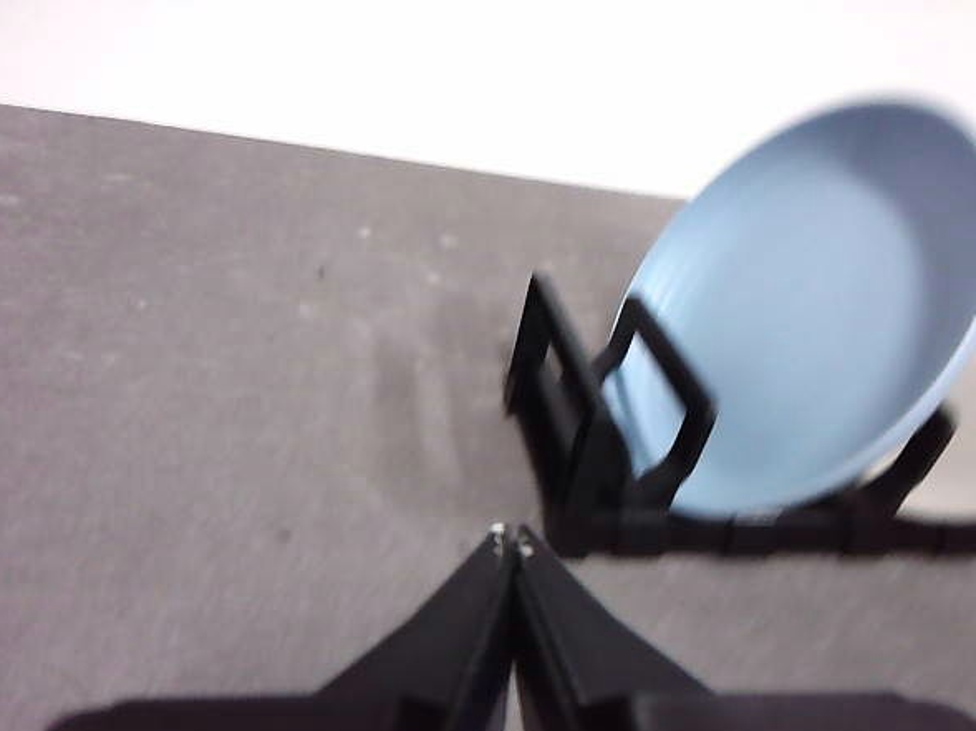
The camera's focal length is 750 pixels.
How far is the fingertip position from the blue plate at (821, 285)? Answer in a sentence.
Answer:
The blue plate at (821, 285) sits 27.9cm from the gripper's fingertips.
